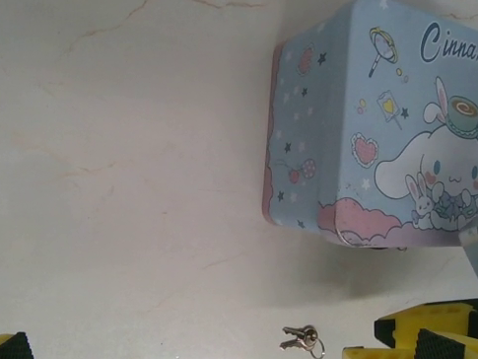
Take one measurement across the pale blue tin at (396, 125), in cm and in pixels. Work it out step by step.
True size ≈ 12.9 cm
Edges: (396, 2), (396, 246)
Size in the image = 246 - 2 = 244 px
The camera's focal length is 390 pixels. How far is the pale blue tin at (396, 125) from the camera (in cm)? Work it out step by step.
Depth = focal length · true size / size in the image = 390 · 12.9 / 244 = 20.6 cm
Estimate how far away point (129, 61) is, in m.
0.220
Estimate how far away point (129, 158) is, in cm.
22.5
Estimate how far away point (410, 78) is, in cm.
20.9
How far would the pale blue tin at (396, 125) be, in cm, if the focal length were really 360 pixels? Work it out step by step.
Depth = focal length · true size / size in the image = 360 · 12.9 / 244 = 19.0 cm
